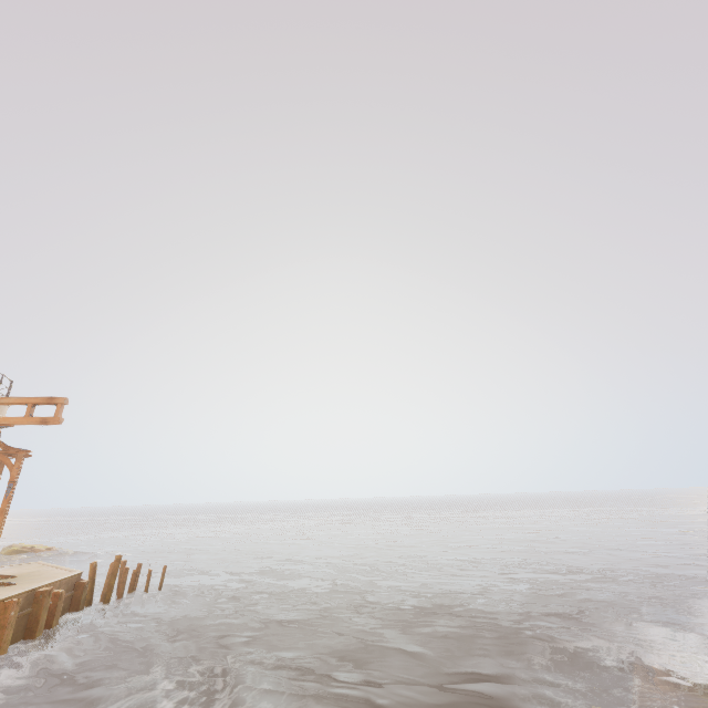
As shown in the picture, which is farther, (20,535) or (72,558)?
(20,535)

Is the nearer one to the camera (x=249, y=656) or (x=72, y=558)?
(x=249, y=656)

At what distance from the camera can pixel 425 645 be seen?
1306 cm

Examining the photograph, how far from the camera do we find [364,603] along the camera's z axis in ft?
60.5

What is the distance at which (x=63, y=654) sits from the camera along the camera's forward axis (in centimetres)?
1334

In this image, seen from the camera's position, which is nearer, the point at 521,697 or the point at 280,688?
the point at 521,697

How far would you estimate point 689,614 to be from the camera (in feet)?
50.3

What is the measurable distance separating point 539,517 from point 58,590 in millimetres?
82559

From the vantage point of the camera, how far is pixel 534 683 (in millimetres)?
10266

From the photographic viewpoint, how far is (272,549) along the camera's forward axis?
39625 mm

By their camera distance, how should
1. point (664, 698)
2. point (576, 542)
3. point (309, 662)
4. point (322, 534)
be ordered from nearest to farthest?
1. point (664, 698)
2. point (309, 662)
3. point (576, 542)
4. point (322, 534)

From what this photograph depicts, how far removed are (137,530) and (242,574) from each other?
63.8 m

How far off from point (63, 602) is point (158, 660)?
5562 mm

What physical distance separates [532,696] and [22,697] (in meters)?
14.6

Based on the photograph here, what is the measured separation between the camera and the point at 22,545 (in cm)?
3569

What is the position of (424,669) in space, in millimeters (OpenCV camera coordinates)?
(2234, 10044, 11258)

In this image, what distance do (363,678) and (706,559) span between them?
102ft

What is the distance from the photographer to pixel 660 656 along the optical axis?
10.9 meters

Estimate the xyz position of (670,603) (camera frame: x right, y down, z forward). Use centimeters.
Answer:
(1508, 1187, 1684)

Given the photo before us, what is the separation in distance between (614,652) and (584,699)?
3954mm

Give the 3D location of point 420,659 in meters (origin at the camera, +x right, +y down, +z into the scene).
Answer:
(2.26, 10.31, 11.94)

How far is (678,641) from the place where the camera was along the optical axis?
12734 mm

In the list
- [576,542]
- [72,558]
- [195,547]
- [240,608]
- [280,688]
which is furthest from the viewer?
[195,547]
